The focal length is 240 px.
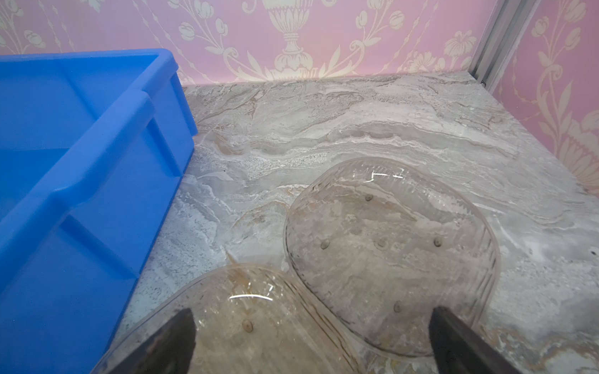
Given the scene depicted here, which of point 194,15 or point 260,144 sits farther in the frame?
point 194,15

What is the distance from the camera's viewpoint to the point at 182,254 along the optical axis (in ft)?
0.66

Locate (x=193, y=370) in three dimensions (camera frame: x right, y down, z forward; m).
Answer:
(-0.064, 0.105, 0.151)

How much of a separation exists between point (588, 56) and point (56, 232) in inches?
19.52

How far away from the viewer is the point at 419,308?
0.16 m

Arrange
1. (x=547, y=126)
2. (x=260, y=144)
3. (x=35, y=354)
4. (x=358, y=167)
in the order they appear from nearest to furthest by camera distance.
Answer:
1. (x=35, y=354)
2. (x=358, y=167)
3. (x=260, y=144)
4. (x=547, y=126)

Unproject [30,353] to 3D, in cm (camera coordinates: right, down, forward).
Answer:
(-11.9, 6.9, 11.4)

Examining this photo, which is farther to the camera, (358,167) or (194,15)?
(194,15)

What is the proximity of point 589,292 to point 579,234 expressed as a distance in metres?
0.05

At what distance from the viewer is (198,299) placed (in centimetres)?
17.7

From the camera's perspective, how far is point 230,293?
178mm

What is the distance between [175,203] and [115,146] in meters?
0.10

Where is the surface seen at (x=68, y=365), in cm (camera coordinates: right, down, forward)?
(-12.1, 8.8, 13.3)

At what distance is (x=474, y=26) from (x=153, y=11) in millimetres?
489

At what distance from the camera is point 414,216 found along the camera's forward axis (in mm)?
209

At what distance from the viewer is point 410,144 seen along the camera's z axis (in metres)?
0.27

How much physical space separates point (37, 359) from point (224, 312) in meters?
0.09

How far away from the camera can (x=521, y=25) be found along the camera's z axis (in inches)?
12.99

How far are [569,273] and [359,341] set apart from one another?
0.538 feet

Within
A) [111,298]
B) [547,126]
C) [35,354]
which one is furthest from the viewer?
[547,126]

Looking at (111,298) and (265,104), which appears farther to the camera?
(265,104)

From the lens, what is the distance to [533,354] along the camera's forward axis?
140 mm

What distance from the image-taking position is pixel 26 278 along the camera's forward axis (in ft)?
0.36
